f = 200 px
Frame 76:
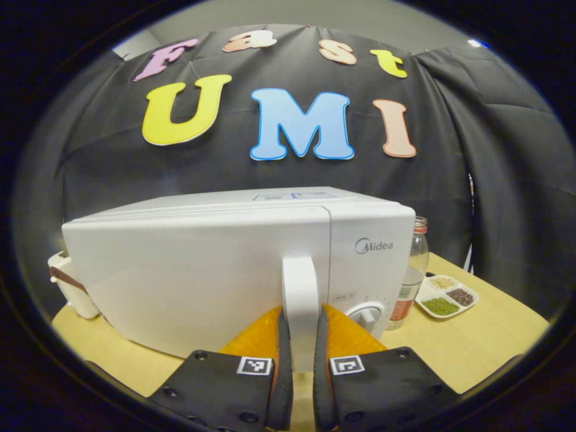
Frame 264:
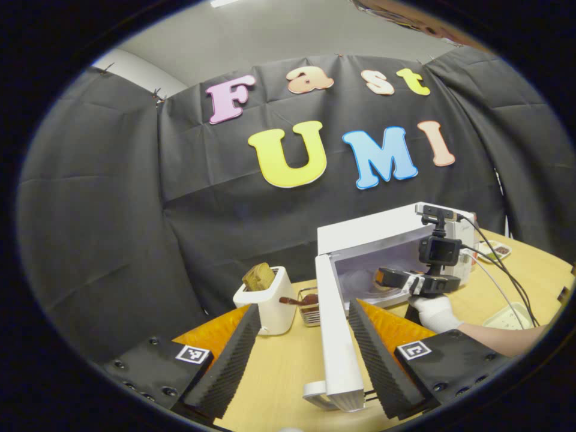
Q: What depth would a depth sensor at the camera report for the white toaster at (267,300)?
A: 468 mm
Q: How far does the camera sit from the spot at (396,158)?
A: 828 mm
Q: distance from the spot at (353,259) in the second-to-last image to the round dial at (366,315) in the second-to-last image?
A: 76 mm
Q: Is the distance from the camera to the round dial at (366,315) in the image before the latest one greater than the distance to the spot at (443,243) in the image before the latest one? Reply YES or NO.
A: NO
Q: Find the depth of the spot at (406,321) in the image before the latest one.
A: 283 mm
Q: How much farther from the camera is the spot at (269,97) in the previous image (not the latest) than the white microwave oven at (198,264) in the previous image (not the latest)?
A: 433 mm
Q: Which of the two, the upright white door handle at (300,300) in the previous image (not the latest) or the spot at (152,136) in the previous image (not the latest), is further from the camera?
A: the spot at (152,136) in the previous image (not the latest)
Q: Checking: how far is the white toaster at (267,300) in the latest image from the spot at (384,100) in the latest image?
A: 1248 mm
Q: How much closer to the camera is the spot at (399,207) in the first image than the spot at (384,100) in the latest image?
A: 674 mm
